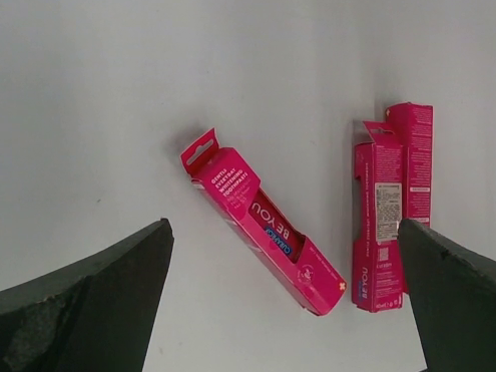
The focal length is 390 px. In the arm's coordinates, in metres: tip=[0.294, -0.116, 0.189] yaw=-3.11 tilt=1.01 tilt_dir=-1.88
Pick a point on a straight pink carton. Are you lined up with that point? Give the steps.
Straight pink carton: pixel (410, 119)
Going straight down, the gripper lands at: (179, 214)
Gap right in the image: about 0.214 m
Gap up in the image: about 0.088 m
Image right, in the arm's axes = (cos(yaw), sin(yaw)) = (cos(-3.11), sin(-3.11)) = (-1.000, -0.032)
Image up, in the arm's axes = (-sin(yaw), cos(yaw)) = (0.032, -1.000)
Move = gap right * image right + gap up * image up = 0.214 * (-1.000, -0.032) + 0.088 * (0.032, -1.000) = (-0.211, -0.095) m
Goal = tip + move = (0.294, -0.116) + (-0.211, -0.095) = (0.083, -0.211) m
Distance to move = sqrt((-0.211)^2 + (-0.095)^2) = 0.231 m
Lined up (within 0.02 m)? 0.231 >= 0.02, so no
